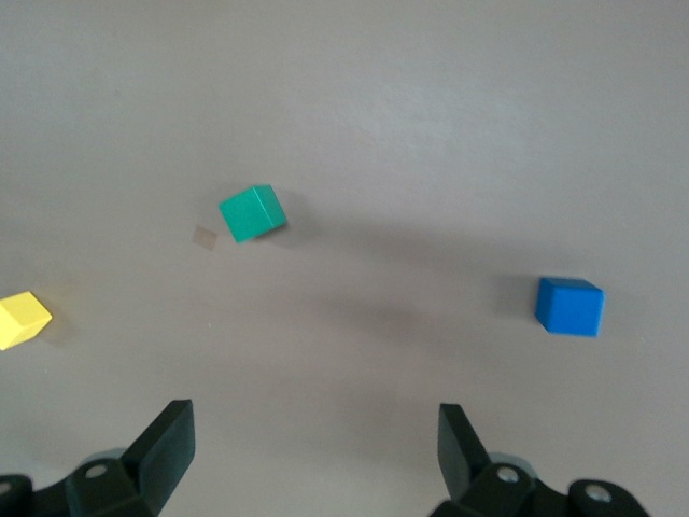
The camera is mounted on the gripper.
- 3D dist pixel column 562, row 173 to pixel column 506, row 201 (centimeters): 6.3
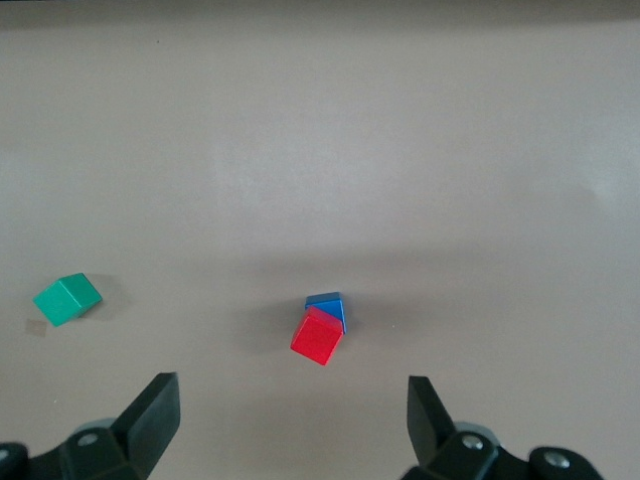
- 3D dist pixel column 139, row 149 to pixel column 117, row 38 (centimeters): 15.4
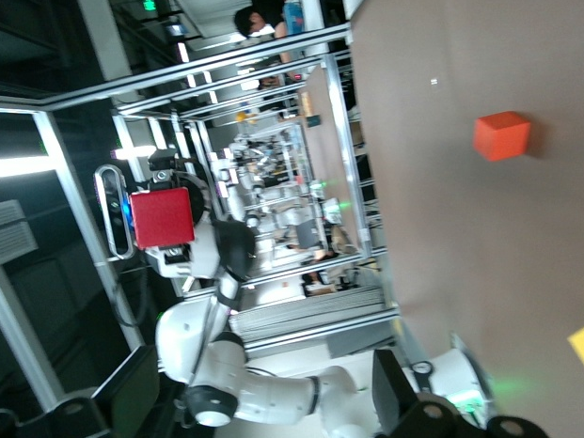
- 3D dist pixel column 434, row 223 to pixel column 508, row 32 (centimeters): 51.9
